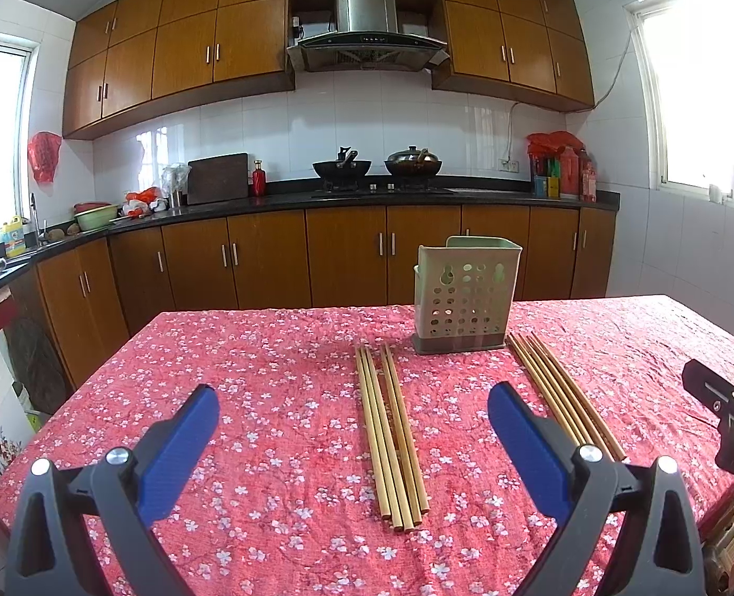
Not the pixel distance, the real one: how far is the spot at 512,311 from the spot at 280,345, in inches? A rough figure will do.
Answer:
15
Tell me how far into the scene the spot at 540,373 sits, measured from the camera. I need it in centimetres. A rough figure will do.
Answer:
34
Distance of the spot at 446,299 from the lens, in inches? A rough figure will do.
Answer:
15
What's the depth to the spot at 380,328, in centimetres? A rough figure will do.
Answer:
48
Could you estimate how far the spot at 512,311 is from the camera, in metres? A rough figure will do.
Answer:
0.53
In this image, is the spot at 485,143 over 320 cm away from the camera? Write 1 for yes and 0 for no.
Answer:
0
